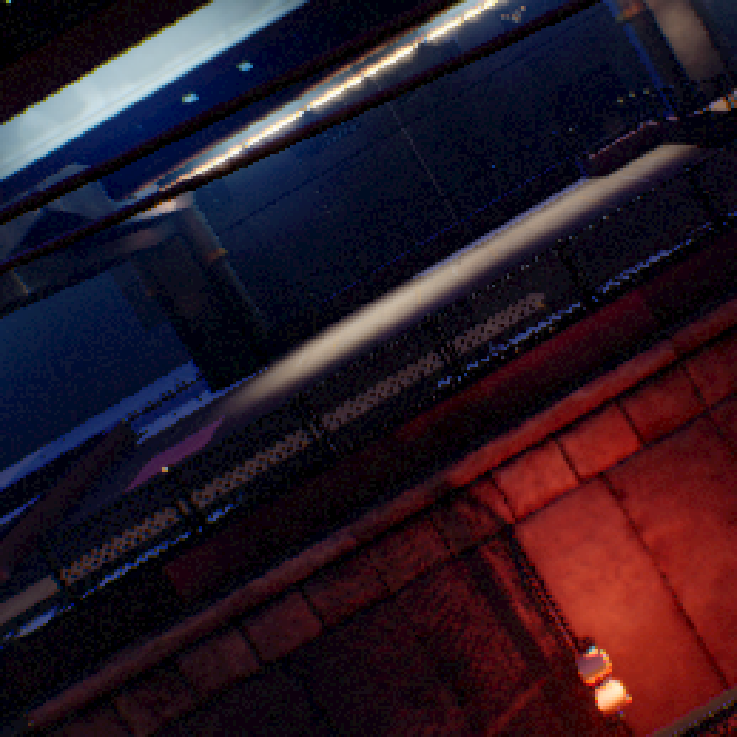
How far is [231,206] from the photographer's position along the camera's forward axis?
4693 cm

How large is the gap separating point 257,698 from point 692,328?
30.9 ft

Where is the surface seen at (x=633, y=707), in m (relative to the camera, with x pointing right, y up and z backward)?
(4.53, -5.51, -16.34)

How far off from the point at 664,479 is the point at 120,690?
9574 mm

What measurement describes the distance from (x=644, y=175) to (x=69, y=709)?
21673 millimetres

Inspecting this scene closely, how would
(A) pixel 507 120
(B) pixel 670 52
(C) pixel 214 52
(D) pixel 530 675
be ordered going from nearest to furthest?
(C) pixel 214 52 → (D) pixel 530 675 → (B) pixel 670 52 → (A) pixel 507 120

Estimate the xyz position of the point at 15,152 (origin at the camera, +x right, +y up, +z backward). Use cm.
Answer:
(-570, 361, -1486)

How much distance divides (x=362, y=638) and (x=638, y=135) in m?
22.5

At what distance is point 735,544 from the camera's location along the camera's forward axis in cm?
1561

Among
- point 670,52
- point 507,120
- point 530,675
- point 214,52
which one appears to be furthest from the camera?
point 507,120

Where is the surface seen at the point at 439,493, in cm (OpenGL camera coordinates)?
(122, -189, -1532)

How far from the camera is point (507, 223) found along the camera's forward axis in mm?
35395

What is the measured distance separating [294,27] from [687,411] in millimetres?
9434

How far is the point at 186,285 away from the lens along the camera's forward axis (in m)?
36.6

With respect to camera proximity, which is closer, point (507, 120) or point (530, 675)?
point (530, 675)

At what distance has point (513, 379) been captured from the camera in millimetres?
15201

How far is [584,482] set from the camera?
1542cm

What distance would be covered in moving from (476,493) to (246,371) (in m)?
23.0

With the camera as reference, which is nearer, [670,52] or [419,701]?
[419,701]

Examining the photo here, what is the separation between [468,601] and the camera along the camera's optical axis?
16.0 metres

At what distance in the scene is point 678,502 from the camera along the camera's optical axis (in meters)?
15.5

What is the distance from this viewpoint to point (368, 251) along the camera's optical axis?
4730 centimetres
